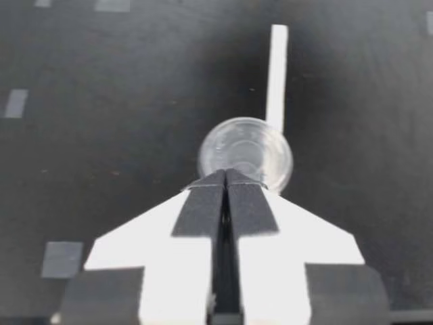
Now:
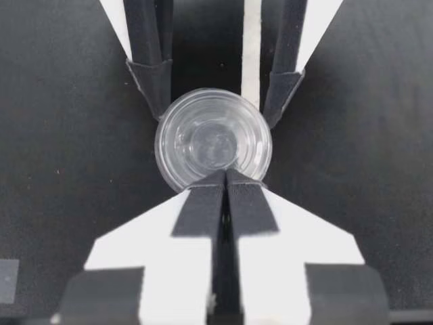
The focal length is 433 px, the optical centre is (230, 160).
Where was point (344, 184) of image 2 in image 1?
[352, 191]
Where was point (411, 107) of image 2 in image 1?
[410, 130]
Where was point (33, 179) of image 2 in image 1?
[95, 178]
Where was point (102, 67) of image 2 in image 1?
[153, 88]
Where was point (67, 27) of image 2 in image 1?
[124, 54]
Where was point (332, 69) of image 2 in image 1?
[344, 96]
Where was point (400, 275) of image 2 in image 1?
[397, 268]
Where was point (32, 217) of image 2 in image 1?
[94, 209]
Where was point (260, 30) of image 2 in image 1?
[284, 62]
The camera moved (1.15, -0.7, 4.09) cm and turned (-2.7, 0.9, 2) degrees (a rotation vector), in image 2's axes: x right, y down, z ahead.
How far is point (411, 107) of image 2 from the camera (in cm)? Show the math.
Same point in image 1: (410, 130)
Lens distortion: small
Corrected for the turn = (410, 130) rotated by (2.7, -0.9, -2) degrees = (401, 104)
Disparity in x = 401 - 411 = -10 px
Pixels from centre = 401 - 230 = 171 px
Depth = (focal length * move right - pixels from centre * move ahead) / disparity = (433 * 1.15 - 171 * 4.09) / (-10) = (497.95 - 699.39) / (-10) = -201.44 / (-10) = 20.1 cm
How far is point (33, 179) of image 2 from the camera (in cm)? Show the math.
Same point in image 1: (95, 178)
Lens distortion: small
Corrected for the turn = (95, 178) rotated by (2.7, -0.9, -2) degrees = (88, 162)
Disparity in x = 88 - 33 = 55 px
Pixels from centre = 88 - 230 = -142 px
Depth = (focal length * move right - pixels from centre * move ahead) / disparity = (433 * 1.15 - (-142) * 4.09) / 55 = (497.95 - (-580.78)) / 55 = 1078.73 / 55 = 19.6 cm
